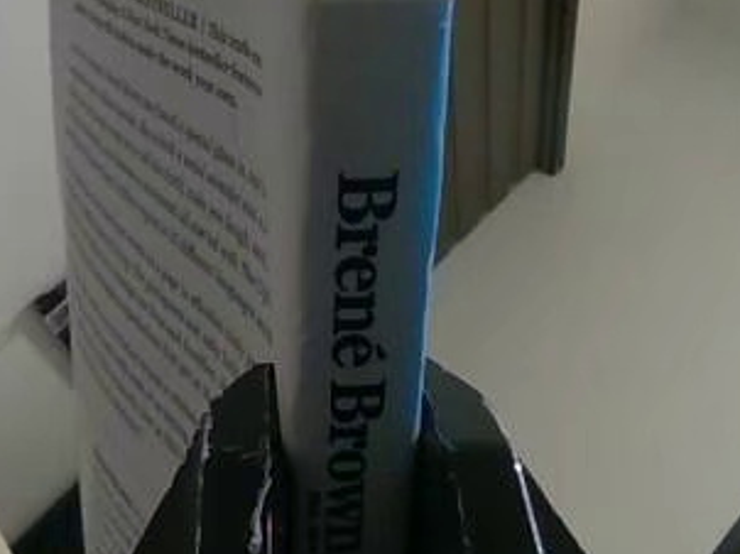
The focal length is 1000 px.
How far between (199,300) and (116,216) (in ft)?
0.122

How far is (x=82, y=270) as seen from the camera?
0.185 meters

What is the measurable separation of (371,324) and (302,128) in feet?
0.054

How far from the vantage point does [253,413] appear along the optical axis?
0.285 ft

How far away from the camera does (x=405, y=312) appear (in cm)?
8.0

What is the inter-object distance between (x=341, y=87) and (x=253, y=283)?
0.039 metres

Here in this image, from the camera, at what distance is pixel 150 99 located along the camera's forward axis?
132 mm

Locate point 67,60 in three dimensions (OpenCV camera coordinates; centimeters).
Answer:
(-5.4, -3.9, 17.3)

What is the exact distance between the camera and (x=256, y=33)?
0.079 meters

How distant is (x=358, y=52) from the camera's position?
0.239ft

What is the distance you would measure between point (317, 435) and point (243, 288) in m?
0.033

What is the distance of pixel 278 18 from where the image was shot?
0.249ft

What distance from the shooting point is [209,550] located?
7.4 cm

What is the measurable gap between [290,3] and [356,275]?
2.1 cm

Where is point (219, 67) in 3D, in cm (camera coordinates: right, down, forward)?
(-1.7, -2.3, 10.8)

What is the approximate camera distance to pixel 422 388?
0.085 metres

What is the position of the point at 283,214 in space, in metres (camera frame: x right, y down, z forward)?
(-0.007, -0.005, 0.078)
